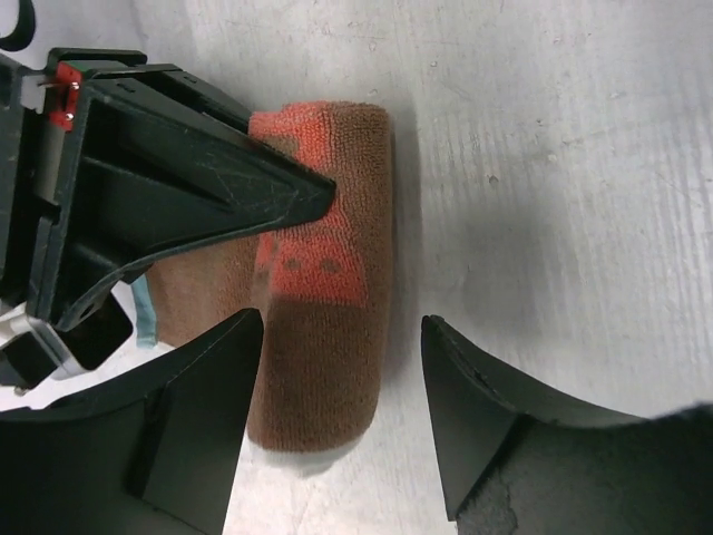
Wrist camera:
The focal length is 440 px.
Along where the gripper points, the separation between its tips and the rust-brown towel at (x=315, y=278) is 0.012 meters.
The off-center distance of the rust-brown towel at (x=315, y=278) from the gripper centerline is 0.008 meters left.
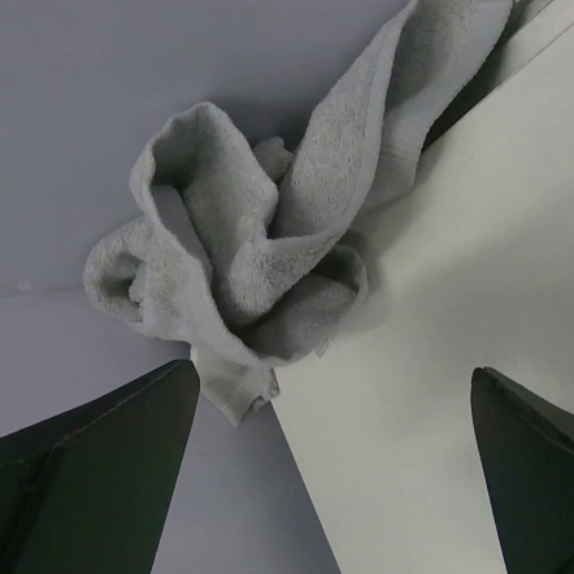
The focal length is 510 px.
Along where the gripper points, the separation between its tips and the grey towel at (x=235, y=266) is 0.057 meters.
The off-center distance of the grey towel at (x=235, y=266) from the gripper centerline is 0.039 meters left.
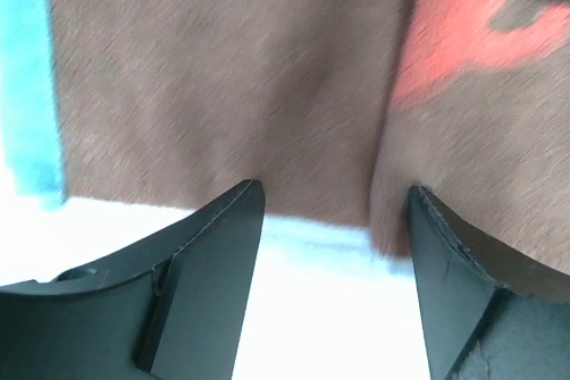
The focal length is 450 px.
Along where the gripper points, the separation between its tips and the narrow teal woven strip at (x=18, y=7) is 0.036 meters.
The off-center distance of the narrow teal woven strip at (x=18, y=7) from the gripper centerline is 0.097 meters left.
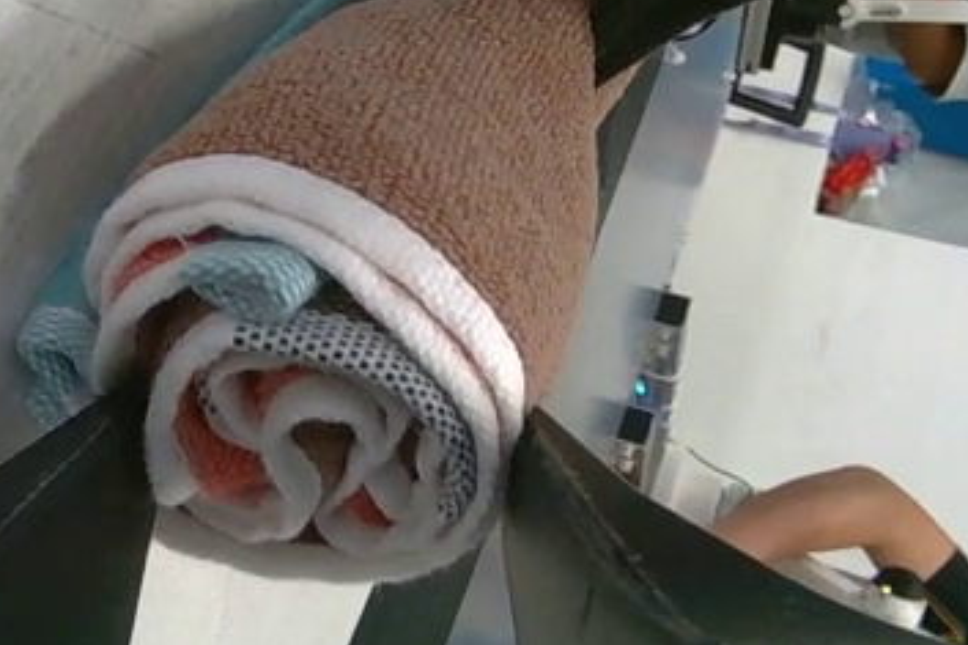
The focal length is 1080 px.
Along where the gripper points, the separation between its tips and the rust-brown towel at (x=409, y=146) is 0.015 meters.
The off-center distance of the rust-brown towel at (x=409, y=146) from the gripper centerline is 0.011 meters right.
